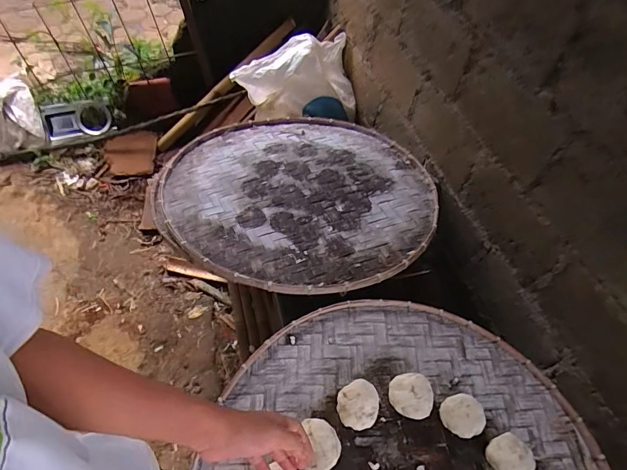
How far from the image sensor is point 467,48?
3.022 feet

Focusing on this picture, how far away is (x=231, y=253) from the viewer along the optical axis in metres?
0.848

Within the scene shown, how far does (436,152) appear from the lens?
1.139 metres

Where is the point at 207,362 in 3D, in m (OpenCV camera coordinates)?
(-0.371, 0.447, 1.342)

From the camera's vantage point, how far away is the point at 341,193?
1005mm

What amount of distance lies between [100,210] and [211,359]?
80.6cm

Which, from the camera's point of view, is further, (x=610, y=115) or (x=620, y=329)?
(x=620, y=329)

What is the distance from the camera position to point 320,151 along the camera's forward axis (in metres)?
1.117

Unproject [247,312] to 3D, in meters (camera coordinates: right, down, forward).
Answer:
(-0.186, 0.218, 1.078)

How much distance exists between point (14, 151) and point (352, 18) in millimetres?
1496

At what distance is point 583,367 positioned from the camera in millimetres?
831

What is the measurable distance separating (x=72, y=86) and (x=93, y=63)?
166 mm

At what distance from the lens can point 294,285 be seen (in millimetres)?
804

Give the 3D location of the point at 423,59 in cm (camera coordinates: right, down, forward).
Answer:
(30.5, -48.8, 109.9)

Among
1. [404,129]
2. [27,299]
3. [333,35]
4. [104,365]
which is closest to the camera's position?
[27,299]

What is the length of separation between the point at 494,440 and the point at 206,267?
24.81 inches

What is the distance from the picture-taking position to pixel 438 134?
112.4 cm

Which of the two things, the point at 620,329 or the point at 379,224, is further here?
the point at 379,224

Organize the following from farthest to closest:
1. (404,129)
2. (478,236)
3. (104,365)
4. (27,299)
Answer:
(404,129), (478,236), (104,365), (27,299)

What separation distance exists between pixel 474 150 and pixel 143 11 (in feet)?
7.756

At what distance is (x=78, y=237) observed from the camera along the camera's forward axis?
160.6 centimetres

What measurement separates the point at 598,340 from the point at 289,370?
2.018 ft
